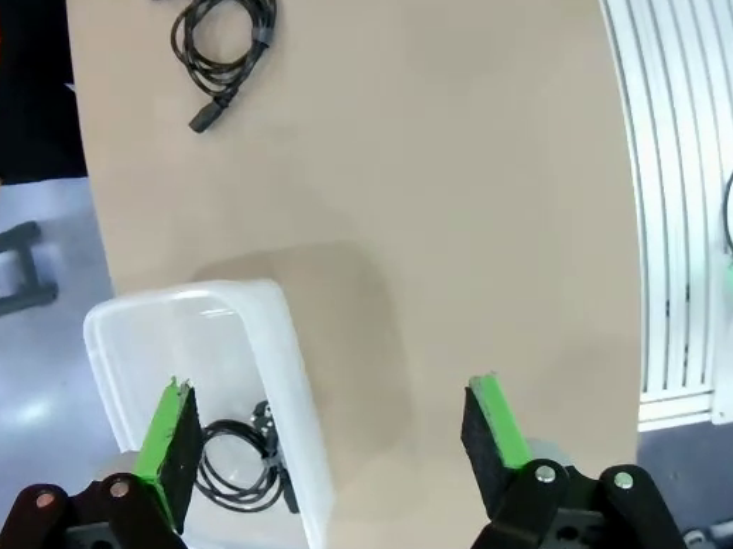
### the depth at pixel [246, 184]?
51.8cm

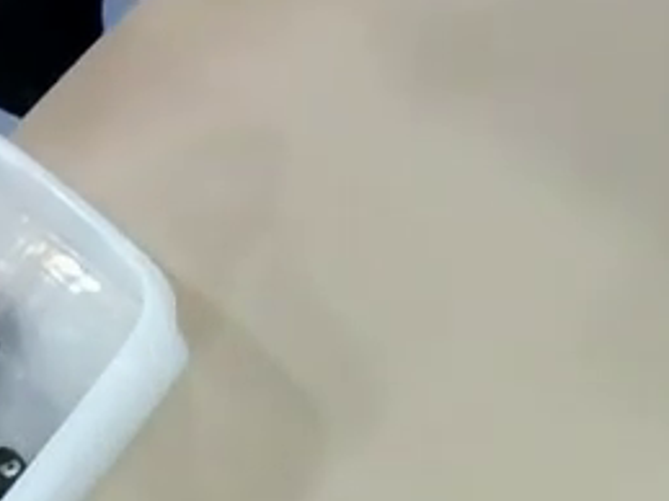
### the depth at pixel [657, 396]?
54.0cm

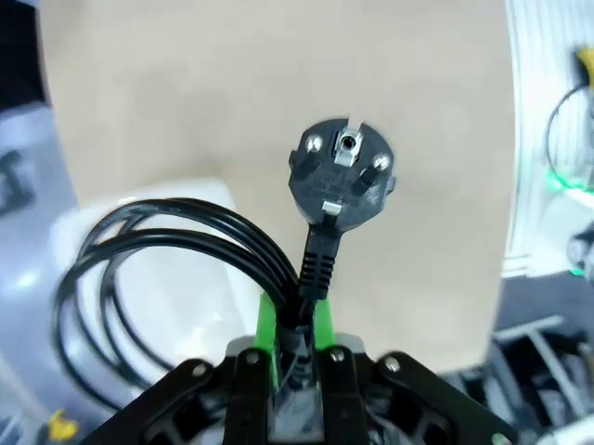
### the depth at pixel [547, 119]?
45.6cm

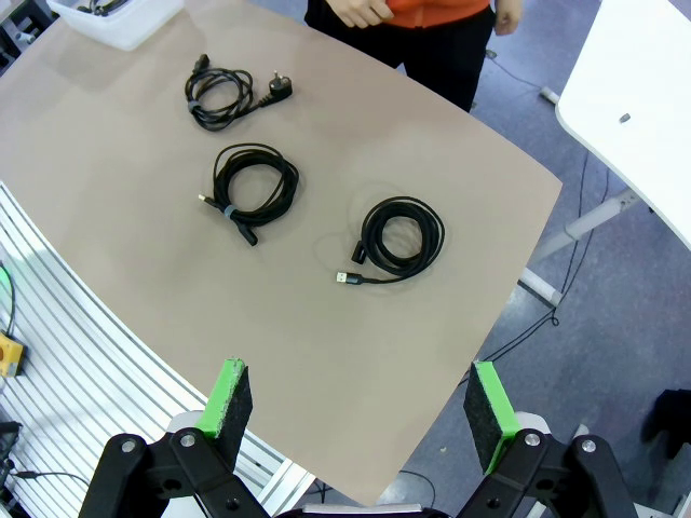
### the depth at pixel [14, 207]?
66.7cm

